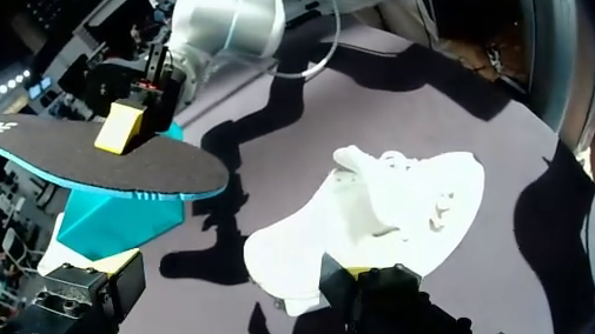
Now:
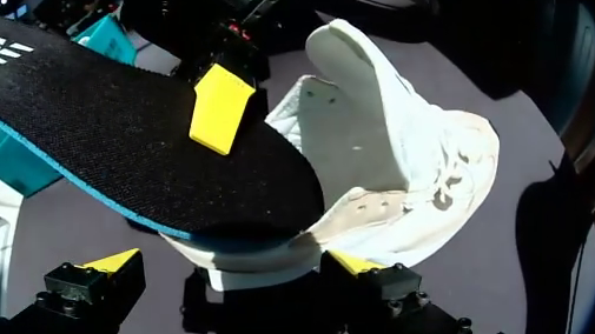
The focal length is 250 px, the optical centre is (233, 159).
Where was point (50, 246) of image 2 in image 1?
hidden
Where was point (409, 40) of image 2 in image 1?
[409, 87]
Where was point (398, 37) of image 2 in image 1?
[399, 85]
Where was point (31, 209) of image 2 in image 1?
hidden
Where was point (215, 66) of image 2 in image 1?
moved
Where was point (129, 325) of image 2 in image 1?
out of view
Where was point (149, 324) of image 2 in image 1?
out of view
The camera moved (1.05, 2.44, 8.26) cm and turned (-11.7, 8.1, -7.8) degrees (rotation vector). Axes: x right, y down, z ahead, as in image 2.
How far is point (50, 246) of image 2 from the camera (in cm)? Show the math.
In image 1: hidden, so can't triangulate
Depth ~ 30.7 cm
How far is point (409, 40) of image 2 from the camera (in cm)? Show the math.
In image 1: (409, 87)
Lens distortion: too large to triangulate
Depth ~ 28.4 cm
